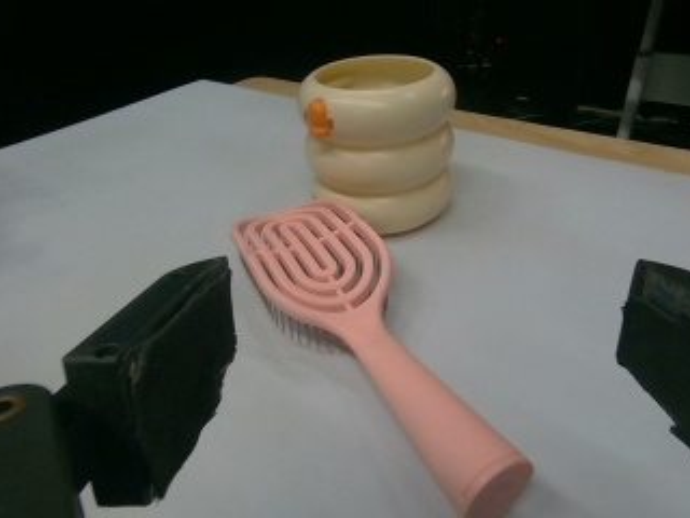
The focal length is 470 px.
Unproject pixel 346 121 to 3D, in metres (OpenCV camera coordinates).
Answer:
(0.001, -0.079, 0.272)

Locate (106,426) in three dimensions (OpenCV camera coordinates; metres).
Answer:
(-0.032, 0.023, 0.066)

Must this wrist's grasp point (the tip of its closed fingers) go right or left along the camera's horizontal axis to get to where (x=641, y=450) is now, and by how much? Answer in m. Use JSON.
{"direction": "right", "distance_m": 0.103}

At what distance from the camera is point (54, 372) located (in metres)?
0.256

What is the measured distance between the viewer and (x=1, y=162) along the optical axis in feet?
1.657

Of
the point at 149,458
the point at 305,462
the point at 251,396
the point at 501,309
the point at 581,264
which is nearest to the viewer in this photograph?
the point at 149,458

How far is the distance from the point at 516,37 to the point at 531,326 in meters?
1.805

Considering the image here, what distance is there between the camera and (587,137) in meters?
0.459

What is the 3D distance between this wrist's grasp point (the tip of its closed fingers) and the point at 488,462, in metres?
0.078

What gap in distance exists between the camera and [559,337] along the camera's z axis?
0.761 feet

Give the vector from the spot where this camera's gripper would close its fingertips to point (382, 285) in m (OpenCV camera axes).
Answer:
(0.003, 0.008, 0.131)

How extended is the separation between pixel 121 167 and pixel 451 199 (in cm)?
31.7

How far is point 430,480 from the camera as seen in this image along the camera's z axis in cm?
18.4

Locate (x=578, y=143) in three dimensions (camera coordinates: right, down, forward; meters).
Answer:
(0.232, -0.115, 0.448)

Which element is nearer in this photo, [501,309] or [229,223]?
[501,309]

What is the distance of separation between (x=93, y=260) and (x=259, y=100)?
0.325 meters

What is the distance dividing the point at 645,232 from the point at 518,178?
0.107 m

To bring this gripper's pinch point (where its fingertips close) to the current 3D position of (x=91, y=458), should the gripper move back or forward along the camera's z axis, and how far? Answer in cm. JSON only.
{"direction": "back", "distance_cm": 4.3}

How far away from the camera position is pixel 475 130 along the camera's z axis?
0.494 meters

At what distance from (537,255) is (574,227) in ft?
0.142

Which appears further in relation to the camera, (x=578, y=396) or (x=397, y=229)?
(x=397, y=229)

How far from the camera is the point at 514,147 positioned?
416 mm

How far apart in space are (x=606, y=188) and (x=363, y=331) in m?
0.241

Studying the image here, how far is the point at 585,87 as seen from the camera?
62.91 inches

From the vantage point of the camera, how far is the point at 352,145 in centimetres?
28.3

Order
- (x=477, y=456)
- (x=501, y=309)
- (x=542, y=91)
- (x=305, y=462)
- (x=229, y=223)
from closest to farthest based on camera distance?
(x=477, y=456)
(x=305, y=462)
(x=501, y=309)
(x=229, y=223)
(x=542, y=91)
